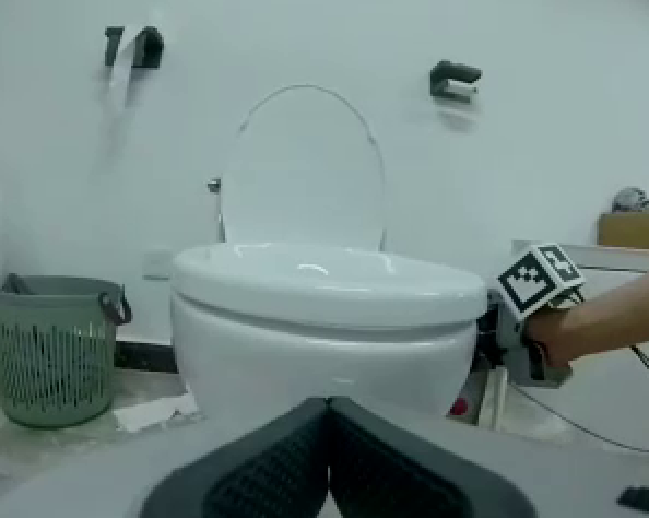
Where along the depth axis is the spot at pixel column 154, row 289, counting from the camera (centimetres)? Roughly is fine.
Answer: 98 centimetres
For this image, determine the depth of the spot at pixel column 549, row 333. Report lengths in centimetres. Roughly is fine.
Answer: 34 centimetres
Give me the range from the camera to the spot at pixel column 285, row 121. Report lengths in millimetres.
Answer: 709 millimetres
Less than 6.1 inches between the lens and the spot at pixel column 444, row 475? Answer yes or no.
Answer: yes
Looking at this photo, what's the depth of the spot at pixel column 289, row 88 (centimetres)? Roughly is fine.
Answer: 72 centimetres
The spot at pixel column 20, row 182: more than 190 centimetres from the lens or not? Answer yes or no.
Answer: no
